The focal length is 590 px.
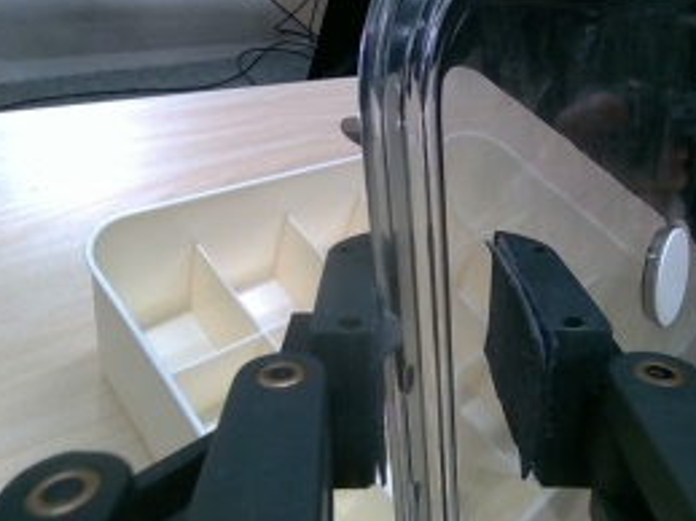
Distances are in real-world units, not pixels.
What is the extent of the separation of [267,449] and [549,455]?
39 mm

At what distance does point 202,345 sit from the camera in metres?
0.313

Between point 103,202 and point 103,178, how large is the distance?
0.024 meters

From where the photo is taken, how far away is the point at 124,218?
25.6 centimetres

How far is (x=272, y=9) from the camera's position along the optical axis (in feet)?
7.076

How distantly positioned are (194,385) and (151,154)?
0.214 m

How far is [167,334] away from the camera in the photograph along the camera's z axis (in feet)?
1.023

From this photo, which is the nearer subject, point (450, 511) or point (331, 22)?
point (450, 511)

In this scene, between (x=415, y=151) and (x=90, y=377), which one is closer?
(x=415, y=151)

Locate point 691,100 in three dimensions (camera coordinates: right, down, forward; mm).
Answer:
(173, -80, 280)

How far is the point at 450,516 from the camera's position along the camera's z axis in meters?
0.093

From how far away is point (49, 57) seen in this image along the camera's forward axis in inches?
60.36

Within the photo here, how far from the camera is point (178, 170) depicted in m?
0.409

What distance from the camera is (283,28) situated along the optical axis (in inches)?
81.54

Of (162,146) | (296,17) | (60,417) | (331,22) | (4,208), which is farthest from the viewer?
(296,17)

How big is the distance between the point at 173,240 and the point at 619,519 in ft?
0.821

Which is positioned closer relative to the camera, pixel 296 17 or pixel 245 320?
pixel 245 320

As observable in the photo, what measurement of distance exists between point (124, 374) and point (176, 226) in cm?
7.1

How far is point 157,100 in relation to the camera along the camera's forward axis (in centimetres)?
45.8

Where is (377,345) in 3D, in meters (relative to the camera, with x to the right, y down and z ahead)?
(0.004, 0.012, 0.080)

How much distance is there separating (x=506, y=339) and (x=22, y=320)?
27.5 cm

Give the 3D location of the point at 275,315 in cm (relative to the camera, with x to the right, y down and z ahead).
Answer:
(-4.1, 3.2, 34.1)

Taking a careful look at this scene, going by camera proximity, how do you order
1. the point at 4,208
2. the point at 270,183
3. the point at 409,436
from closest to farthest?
the point at 409,436
the point at 270,183
the point at 4,208
